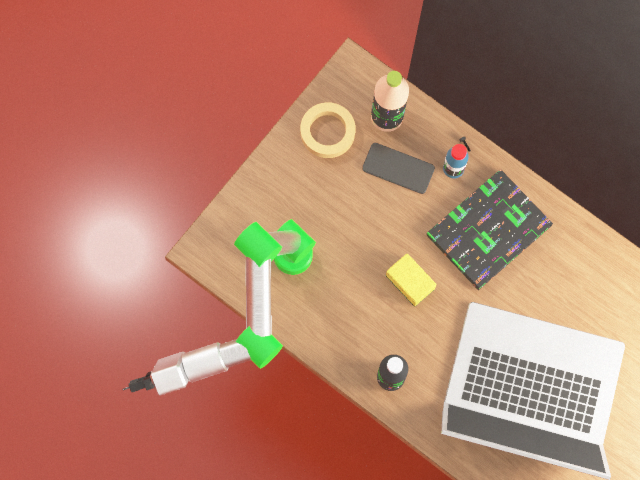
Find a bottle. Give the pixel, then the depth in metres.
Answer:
(392, 372), 3.182 metres

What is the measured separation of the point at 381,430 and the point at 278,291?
0.99 metres

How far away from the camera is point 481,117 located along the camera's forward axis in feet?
14.29

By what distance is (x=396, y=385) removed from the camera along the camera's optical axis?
10.619 ft

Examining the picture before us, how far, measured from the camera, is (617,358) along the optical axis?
3308mm

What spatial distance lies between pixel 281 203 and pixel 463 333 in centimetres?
46.1

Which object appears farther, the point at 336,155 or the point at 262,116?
the point at 262,116

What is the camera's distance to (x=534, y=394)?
10.767ft

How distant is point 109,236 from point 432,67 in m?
0.96

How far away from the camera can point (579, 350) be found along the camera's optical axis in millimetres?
3310

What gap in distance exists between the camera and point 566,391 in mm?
3285

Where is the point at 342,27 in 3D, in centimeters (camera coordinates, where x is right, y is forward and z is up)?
(6.2, 452.8, 58.6)

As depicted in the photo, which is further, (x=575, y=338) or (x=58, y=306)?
(x=58, y=306)

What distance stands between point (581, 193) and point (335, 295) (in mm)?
1208

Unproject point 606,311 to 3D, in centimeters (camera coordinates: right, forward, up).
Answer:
(58.4, 334.7, -14.6)

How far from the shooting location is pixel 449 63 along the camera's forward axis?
4.20m

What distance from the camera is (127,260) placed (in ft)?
14.20
